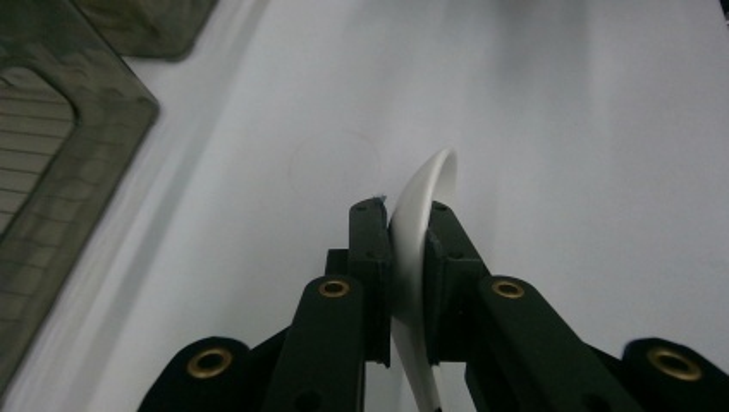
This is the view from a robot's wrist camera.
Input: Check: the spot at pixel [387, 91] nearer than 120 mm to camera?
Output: no
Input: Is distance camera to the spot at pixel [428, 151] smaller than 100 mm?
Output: no
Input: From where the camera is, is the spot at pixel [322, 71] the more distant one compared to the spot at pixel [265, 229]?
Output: yes
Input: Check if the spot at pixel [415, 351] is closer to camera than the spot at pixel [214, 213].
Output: yes
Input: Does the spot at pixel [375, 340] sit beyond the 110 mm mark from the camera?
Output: no
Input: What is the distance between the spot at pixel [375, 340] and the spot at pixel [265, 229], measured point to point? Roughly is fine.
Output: ~86 mm
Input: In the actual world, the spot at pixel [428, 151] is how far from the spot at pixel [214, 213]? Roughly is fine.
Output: ~95 mm
